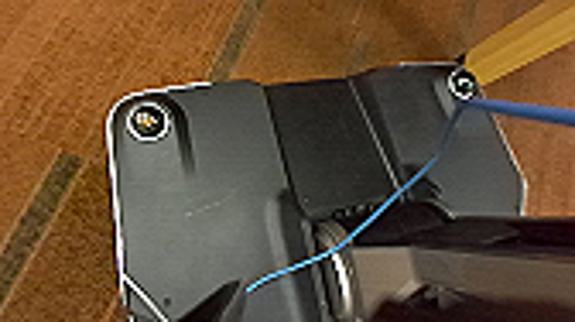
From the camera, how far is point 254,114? approx. 47 cm
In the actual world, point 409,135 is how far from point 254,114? approx. 26 cm
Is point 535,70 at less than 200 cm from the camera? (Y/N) Y
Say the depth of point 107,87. approx. 70 cm
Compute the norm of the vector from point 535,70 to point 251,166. approx. 115 cm
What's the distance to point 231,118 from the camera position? approx. 46 cm
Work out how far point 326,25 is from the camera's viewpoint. approx. 88 cm
